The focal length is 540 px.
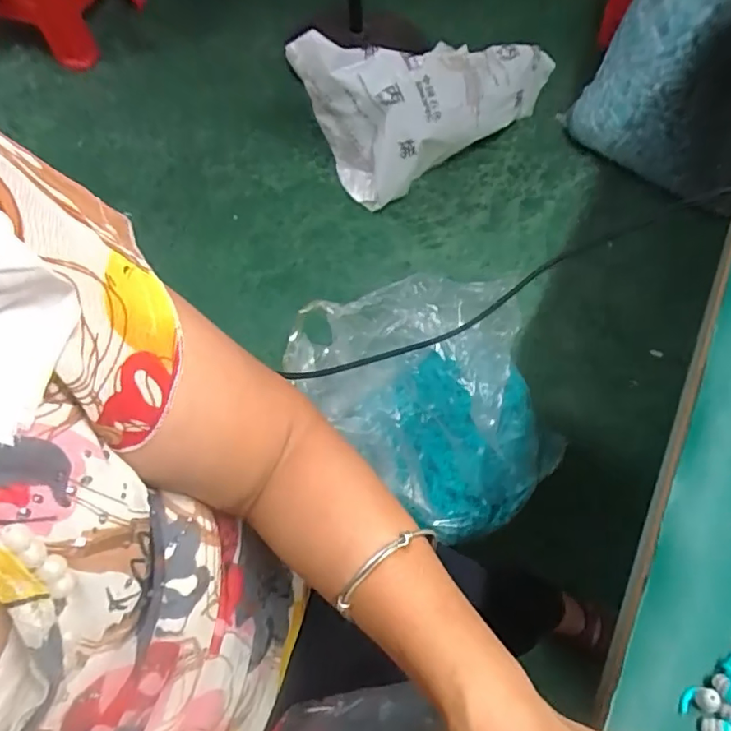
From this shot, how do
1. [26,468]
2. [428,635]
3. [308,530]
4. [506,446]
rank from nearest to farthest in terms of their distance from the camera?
[26,468] < [428,635] < [308,530] < [506,446]

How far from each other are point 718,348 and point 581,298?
875 mm

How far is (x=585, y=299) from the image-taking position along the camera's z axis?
3.923ft

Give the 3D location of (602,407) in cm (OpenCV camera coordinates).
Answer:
(54.4, 9.7, 118.3)

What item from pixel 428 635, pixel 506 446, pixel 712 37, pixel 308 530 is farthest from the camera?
pixel 712 37

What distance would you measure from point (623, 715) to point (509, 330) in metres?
0.477

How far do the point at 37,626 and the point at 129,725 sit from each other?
0.306ft

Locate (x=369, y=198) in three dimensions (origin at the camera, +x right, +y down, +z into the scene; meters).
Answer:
(0.019, -0.414, 1.384)

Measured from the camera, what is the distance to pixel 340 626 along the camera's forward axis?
486mm

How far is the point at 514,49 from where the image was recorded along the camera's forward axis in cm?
132.0

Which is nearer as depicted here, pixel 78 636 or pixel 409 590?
pixel 78 636

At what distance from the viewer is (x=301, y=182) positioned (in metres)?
1.561

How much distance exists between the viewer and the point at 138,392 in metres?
0.229

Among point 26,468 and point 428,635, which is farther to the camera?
point 428,635

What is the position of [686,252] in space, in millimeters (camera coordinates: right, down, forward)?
(802, -282, 1283)

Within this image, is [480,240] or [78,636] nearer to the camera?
[78,636]

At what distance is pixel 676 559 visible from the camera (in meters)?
0.302

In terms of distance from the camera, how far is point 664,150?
129.8 centimetres

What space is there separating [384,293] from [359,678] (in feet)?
1.546

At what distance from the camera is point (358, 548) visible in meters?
0.288

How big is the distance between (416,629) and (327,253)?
1.254 metres

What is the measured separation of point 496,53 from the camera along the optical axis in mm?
1289

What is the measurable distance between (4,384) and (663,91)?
55.46 inches
